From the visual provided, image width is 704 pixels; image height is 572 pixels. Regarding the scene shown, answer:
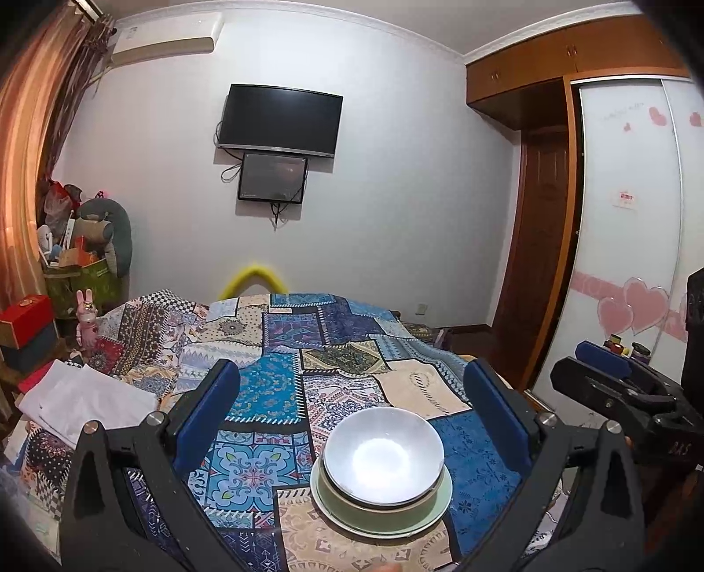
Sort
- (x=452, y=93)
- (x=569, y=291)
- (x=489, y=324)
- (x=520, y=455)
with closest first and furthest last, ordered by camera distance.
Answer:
(x=520, y=455) → (x=569, y=291) → (x=452, y=93) → (x=489, y=324)

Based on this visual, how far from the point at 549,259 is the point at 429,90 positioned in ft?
5.433

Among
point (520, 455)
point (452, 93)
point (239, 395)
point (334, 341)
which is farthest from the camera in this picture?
point (452, 93)

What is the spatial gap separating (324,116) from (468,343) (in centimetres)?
213.6

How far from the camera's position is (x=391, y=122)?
1.657 m

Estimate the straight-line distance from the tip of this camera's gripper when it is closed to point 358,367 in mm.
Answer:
605

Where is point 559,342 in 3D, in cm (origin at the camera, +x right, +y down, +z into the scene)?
(114.5, 32.0, 114.9)

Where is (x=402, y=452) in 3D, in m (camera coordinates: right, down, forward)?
(0.070, 0.233, 0.319)

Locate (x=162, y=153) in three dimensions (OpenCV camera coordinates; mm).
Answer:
(-1202, -829, 1245)

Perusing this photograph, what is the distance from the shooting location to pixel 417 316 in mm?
2182

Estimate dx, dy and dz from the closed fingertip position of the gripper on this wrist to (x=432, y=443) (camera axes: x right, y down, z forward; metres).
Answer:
(0.104, 0.172, 0.165)

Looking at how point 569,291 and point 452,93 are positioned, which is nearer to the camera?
point 569,291

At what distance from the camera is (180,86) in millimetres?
1136

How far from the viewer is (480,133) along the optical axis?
1.903 meters

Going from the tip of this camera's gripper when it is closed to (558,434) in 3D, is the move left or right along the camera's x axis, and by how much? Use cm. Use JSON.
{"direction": "right", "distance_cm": 6.6}

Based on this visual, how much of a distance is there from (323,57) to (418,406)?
203.9cm

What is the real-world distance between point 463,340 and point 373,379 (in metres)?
1.956

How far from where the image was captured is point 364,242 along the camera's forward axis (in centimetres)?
185.1

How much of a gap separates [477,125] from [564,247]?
1415mm

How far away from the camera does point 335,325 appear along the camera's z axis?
92.5 centimetres

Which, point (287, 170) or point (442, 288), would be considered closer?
point (287, 170)

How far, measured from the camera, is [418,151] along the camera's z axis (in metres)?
1.782

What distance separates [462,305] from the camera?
2.322 m

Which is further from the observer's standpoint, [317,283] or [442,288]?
[442,288]

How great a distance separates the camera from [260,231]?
1.607 metres

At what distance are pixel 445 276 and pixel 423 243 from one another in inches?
14.42

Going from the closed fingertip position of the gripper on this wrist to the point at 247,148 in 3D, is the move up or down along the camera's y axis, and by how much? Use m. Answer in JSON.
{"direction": "up", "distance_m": 0.843}
